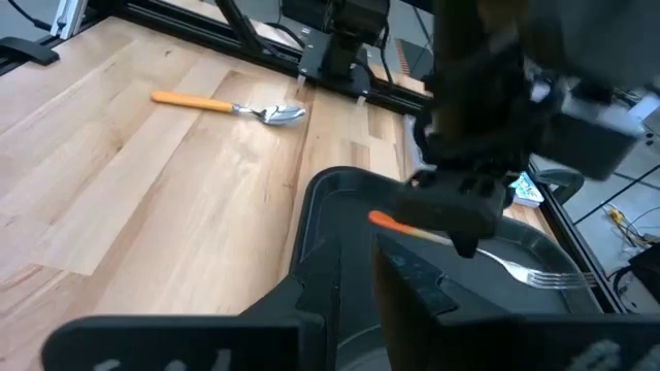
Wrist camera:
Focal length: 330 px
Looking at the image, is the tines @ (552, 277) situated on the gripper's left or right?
right

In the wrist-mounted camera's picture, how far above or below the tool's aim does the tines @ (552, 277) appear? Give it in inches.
down 7.7

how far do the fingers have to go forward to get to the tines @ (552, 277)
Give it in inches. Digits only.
10.0

